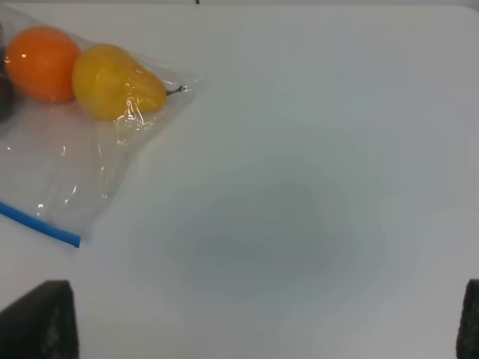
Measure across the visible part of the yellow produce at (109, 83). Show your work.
True size ≈ 8.3 cm
Endpoints: (78, 57), (144, 113)
Apparent size = √((144 − 78)² + (113 − 57)²) = 87 px
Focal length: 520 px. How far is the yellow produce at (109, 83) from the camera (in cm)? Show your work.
Depth = focal length × true size / apparent size = 520 × 8.3 / 87 = 49.6 cm
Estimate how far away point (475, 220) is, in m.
0.451
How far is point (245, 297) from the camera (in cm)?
41.3
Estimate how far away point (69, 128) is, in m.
0.539
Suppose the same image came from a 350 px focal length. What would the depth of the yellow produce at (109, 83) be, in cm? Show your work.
Depth = focal length × true size / apparent size = 350 × 8.3 / 87 = 33.4 cm
